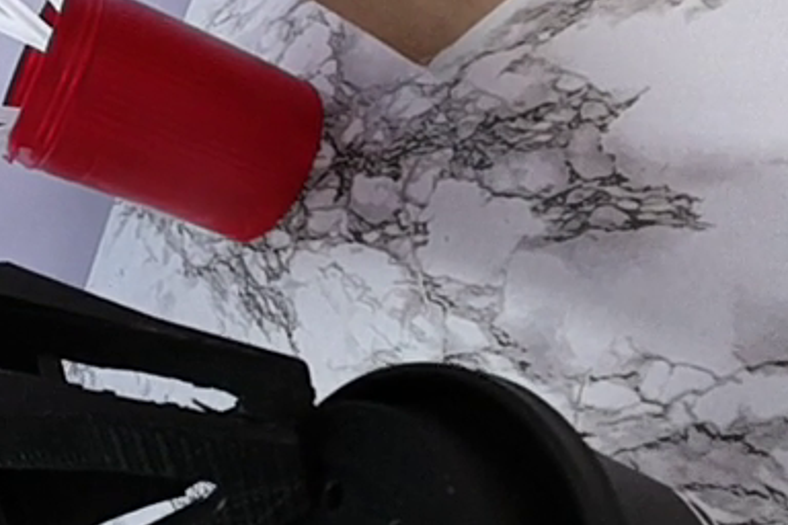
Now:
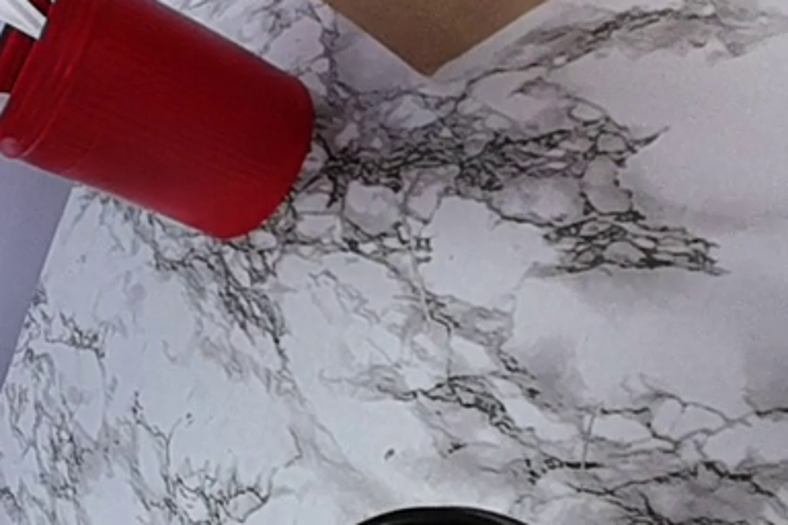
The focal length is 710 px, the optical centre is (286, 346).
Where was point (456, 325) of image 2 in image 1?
[451, 304]
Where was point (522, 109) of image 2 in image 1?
[510, 87]
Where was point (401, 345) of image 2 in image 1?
[401, 329]
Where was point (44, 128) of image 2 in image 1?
[55, 136]
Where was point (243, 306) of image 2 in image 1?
[260, 304]
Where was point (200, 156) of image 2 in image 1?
[209, 159]
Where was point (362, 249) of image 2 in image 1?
[365, 238]
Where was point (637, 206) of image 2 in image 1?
[620, 169]
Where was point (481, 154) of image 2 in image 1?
[472, 135]
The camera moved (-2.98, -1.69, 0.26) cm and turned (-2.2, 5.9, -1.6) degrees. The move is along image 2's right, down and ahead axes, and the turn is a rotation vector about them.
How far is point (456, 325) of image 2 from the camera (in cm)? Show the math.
In image 1: (451, 304)
Lens distortion: small
Without the rotation = (451, 304) rotated by (2.2, -5.9, 1.6) degrees = (377, 281)
Disparity in x = 377 - 456 = -79 px
Pixels from centre = 377 - 286 = 91 px
Depth = (focal length * move right - pixels from centre * move ahead) / disparity = (710 * (-2.98) - 91 * 0.26) / (-79) = (-2115.8 - 23.66) / (-79) = -2139.46 / (-79) = 27.1 cm
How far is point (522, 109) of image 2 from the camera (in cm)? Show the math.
In image 1: (510, 87)
Lens distortion: too large to triangulate
Depth by eye ~ 26.7 cm
